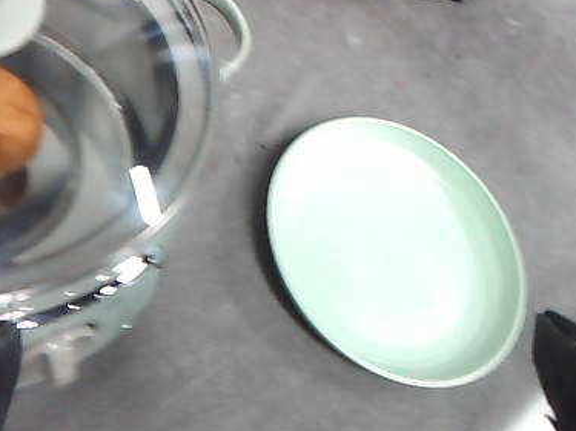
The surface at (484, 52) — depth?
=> about 26.5 in
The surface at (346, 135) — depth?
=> about 20.9 in
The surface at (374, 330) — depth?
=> about 18.7 in
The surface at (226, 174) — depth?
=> about 19.3 in
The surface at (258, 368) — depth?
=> about 17.1 in
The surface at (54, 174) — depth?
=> about 16.2 in
